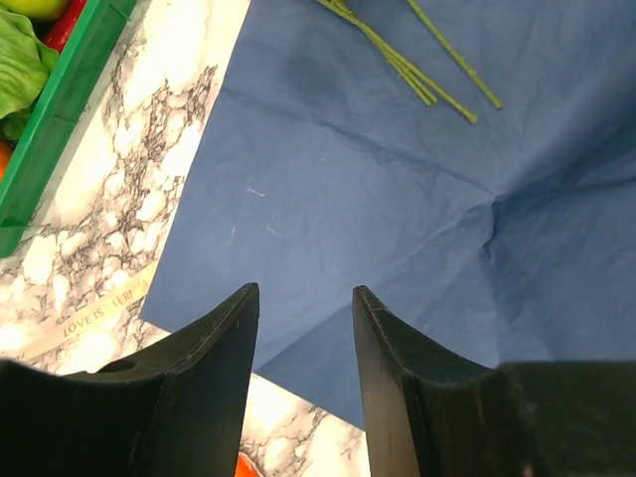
For this image, is the spot at (516, 178) less than 90 cm away from the camera? Answer: yep
how far away is the spot at (152, 169) from the camera in this shot
I need it in cm. Round it. Just the number. Answer: 42
Tell me the distance between the spot at (152, 169) and the spot at (474, 212). I need it in cm. Round it. Just the number. Answer: 35
Looking at this photo, what's the depth of the spot at (502, 38)? I need it in cm. Round it. Just the number. Answer: 39
I want to know how far the spot at (474, 212) is from the camera. I need it in cm. Round it. Just the number. Answer: 40
How far from the camera would you say the spot at (149, 261) is? I need it in cm. Round it. Just the number. Answer: 43
From the viewpoint of this shot, is the spot at (125, 268) under 70 cm away? Answer: yep
